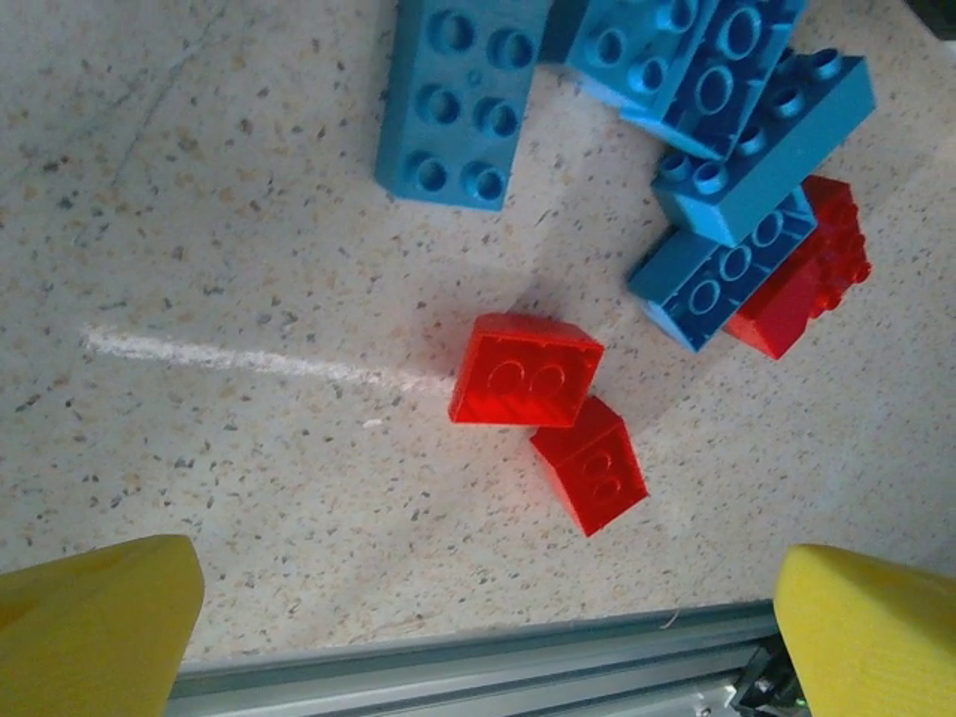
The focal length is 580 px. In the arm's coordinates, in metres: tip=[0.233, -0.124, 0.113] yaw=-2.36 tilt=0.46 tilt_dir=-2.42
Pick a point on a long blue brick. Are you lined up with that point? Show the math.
Long blue brick: pixel (695, 283)
Spot straight below the gripper: (336, 323)
Error right in the image ≈ 0.119 m
Error up in the image ≈ 0.001 m
Image right, in the arm's axes = (cos(yaw), sin(yaw)) = (cos(-2.36), sin(-2.36)) = (-0.710, -0.704)
Image up, in the arm's axes = (-sin(yaw), cos(yaw)) = (0.704, -0.710)
Move = error right × image right + error up × image up = 0.119 × (-0.710, -0.704) + 0.001 × (0.704, -0.710) = (-0.084, -0.084) m
Target = tip + move = (0.233, -0.124) + (-0.084, -0.084) = (0.149, -0.208) m
Length of the move = √((-0.084)² + (-0.084)²) = 0.119 m
Lined up (within 0.02 m)? 0.119 ≥ 0.02, so no
